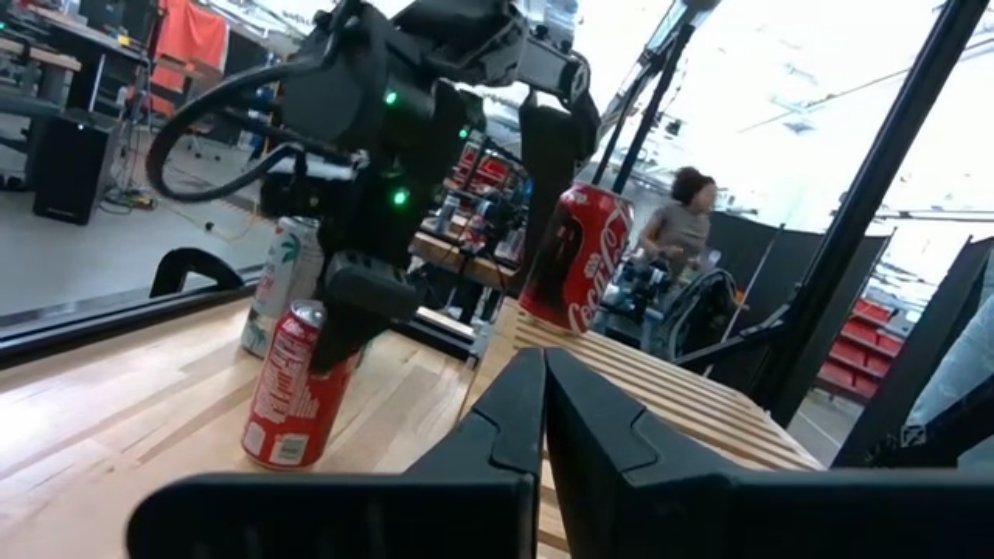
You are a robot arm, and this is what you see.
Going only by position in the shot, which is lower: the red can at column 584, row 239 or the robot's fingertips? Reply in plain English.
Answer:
The robot's fingertips are lower in the shot.
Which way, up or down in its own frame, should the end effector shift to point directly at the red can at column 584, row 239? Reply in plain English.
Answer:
Shift down.
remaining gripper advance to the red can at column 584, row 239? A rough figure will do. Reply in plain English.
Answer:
342 mm ahead.
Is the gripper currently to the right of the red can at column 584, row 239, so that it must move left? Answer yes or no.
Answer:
no
